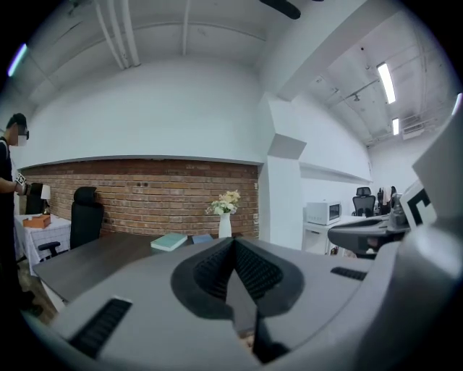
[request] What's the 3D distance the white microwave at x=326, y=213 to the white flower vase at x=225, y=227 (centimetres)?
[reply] It comes to 100.8 centimeters.
